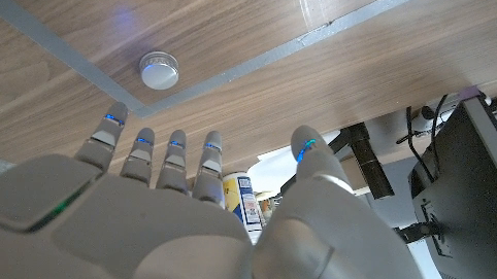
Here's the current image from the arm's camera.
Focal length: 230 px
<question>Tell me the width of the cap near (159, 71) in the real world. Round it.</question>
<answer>From the image, the width of the cap near (159, 71) is estimated at 4 cm.</answer>
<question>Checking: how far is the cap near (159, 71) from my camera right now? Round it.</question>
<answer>The cap near (159, 71) is at a depth of 23 cm.</answer>
